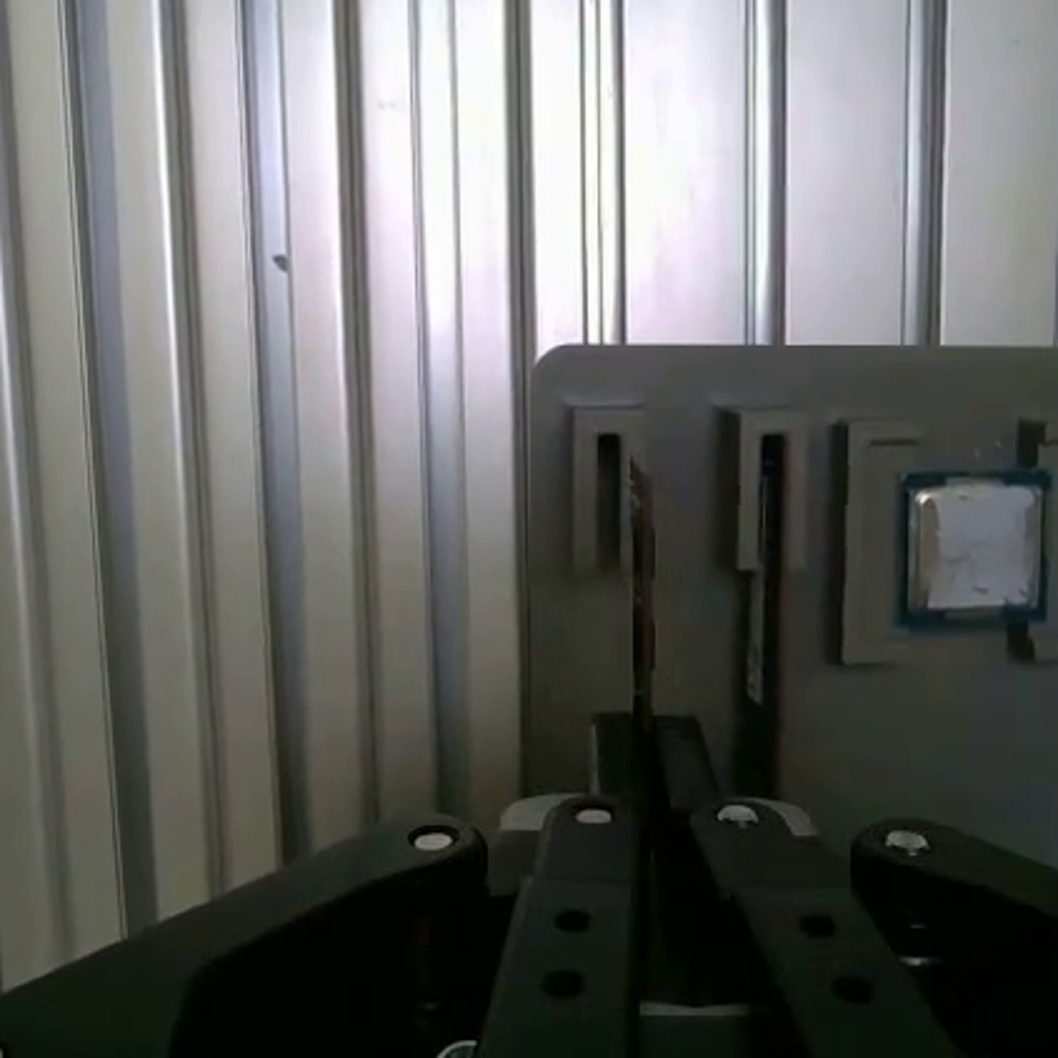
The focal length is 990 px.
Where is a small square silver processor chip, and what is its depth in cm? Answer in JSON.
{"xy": [974, 539], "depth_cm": 22.6}
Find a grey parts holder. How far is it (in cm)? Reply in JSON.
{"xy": [1029, 734], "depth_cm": 24.3}
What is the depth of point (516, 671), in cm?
24.2
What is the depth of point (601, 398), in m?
0.227
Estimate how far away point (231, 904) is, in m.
0.094
